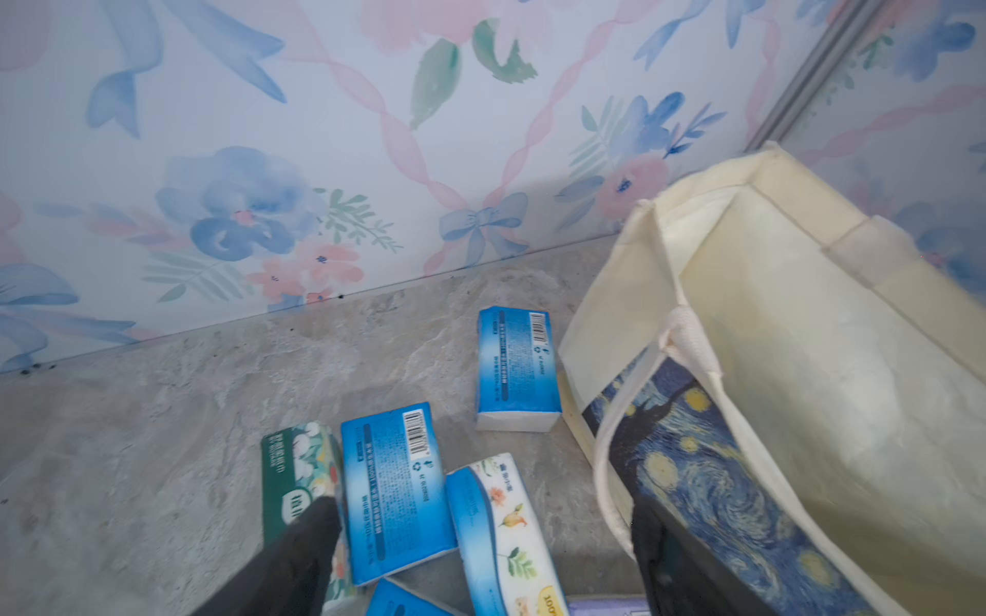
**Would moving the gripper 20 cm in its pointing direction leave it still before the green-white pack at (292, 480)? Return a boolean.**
False

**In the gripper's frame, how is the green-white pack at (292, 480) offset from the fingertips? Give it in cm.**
Left 16.4 cm / down 16.4 cm / forward 14.0 cm

